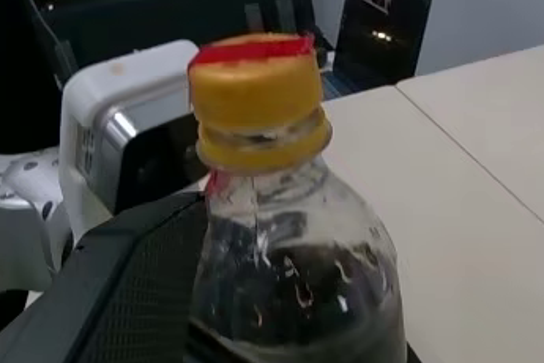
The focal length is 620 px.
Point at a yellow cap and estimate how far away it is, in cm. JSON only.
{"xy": [256, 84], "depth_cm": 12.4}
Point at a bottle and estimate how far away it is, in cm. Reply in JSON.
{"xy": [298, 294], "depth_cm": 14.3}
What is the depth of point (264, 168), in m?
0.135
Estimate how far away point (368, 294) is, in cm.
15.2
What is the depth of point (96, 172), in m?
0.181
